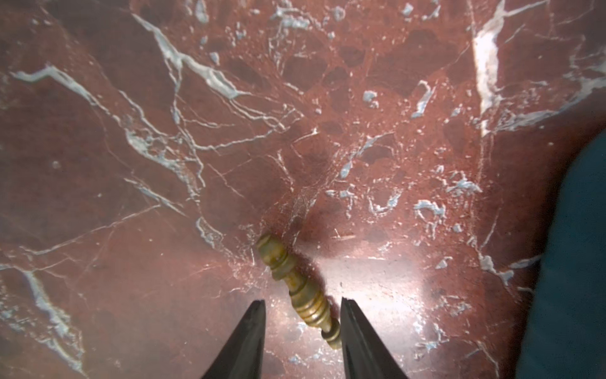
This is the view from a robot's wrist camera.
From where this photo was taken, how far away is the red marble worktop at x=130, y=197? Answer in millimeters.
111 millimeters.
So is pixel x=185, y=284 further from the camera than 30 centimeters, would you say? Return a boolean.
False
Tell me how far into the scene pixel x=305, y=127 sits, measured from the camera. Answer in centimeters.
10.4 centimeters.
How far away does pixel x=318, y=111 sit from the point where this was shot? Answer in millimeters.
103 millimeters.
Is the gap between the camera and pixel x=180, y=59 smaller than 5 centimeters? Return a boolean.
False
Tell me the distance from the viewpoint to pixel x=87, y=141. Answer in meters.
0.106 meters.
